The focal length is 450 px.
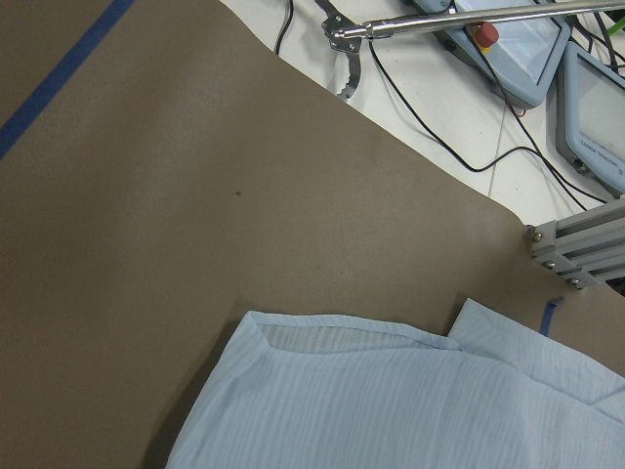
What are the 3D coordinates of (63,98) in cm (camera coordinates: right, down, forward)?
(-14.0, -7.8, 25.5)

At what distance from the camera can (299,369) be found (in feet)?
0.887

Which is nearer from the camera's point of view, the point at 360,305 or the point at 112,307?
the point at 112,307

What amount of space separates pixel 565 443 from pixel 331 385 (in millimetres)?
210

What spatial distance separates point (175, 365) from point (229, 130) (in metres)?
0.150

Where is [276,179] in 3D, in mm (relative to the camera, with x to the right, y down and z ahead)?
(-24, -39, 303)

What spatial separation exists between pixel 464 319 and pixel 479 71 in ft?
1.405

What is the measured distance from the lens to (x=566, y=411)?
0.360m

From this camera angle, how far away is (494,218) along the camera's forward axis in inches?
15.26

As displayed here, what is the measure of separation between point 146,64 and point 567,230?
34.1cm

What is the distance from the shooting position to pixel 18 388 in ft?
0.676

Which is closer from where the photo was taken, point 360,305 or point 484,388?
point 360,305

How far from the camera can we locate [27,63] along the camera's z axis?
25.1cm

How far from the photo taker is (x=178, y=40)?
29.9 cm

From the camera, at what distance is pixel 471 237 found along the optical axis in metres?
0.370

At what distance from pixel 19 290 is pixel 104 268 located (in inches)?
1.55

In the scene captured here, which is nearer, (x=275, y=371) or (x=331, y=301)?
(x=275, y=371)

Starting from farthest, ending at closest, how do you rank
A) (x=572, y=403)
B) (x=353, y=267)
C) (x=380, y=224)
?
1. (x=572, y=403)
2. (x=380, y=224)
3. (x=353, y=267)

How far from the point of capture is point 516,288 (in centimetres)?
37.6

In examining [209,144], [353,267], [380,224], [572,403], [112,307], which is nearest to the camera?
[112,307]

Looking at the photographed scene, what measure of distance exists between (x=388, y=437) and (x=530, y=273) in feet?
0.649

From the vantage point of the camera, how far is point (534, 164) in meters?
0.621

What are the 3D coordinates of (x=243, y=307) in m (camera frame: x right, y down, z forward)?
(-0.041, 0.041, 0.267)
